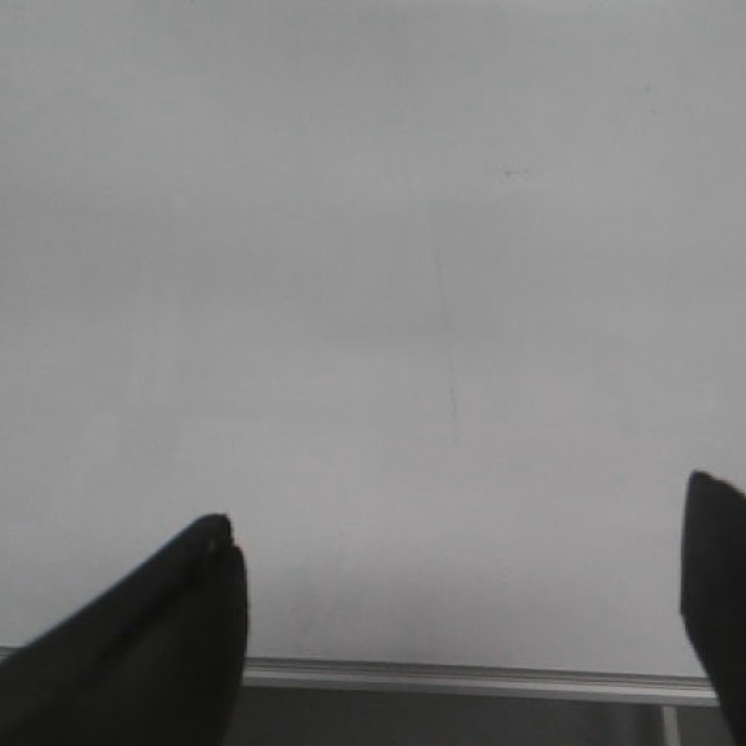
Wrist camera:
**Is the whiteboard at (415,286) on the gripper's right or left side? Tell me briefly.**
To grasp the whiteboard at (415,286), the jaws have to slide left.

